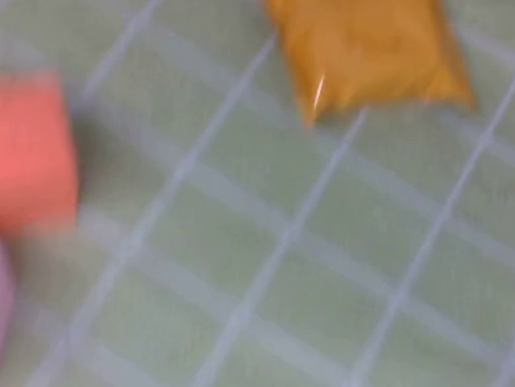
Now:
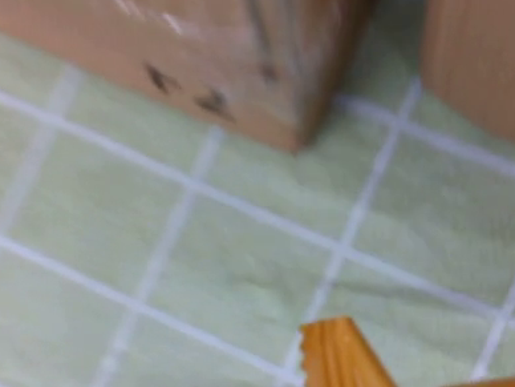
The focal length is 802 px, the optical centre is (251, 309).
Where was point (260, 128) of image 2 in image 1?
out of view
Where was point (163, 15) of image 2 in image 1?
out of view
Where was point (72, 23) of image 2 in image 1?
out of view
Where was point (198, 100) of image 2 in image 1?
out of view
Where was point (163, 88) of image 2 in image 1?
out of view
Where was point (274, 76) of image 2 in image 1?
out of view
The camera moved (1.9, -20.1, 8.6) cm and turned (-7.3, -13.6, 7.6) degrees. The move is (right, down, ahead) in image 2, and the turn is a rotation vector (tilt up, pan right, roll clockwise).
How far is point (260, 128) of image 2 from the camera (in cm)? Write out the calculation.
Same point in image 1: out of view, so can't triangulate
Estimated depth ≈ 24.3 cm
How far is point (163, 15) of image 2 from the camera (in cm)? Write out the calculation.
Same point in image 1: out of view, so can't triangulate
Estimated depth ≈ 19.4 cm
